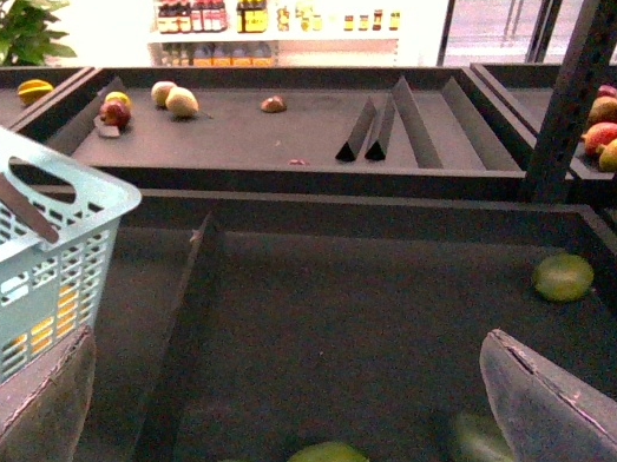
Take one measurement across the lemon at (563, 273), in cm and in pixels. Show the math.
Real size ≈ 7.2 cm
Edges: (563, 253), (563, 301)
Size in the image = 301 - 253 = 48 px
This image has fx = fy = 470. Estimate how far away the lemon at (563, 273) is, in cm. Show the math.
Depth = focal length · real size / size in the image = 470 · 7.2 / 48 = 70.5 cm
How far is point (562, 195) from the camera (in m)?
0.788
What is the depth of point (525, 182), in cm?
80.1
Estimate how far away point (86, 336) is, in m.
0.095
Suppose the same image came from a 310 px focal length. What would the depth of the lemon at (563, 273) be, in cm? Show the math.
Depth = focal length · real size / size in the image = 310 · 7.2 / 48 = 46.5 cm
